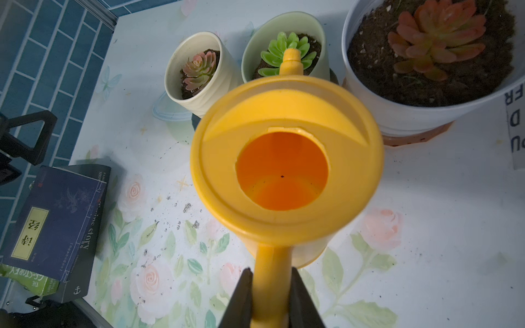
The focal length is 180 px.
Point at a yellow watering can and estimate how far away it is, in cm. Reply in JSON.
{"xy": [270, 139], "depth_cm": 10.1}
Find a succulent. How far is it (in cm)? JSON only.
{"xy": [432, 38], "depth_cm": 14.6}
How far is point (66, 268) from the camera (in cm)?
35.5
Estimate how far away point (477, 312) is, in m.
0.185
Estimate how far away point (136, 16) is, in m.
0.577
